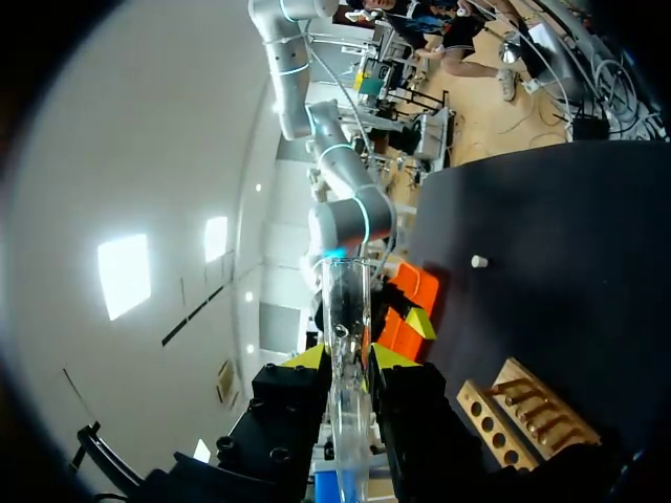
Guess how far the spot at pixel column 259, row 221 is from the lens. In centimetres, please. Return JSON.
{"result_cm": 460.9}
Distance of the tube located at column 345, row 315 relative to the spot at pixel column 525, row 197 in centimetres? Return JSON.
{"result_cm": 35.6}
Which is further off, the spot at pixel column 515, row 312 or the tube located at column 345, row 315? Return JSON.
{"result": "spot at pixel column 515, row 312"}
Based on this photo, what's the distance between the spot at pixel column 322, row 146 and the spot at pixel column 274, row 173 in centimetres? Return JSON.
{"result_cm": 504.4}
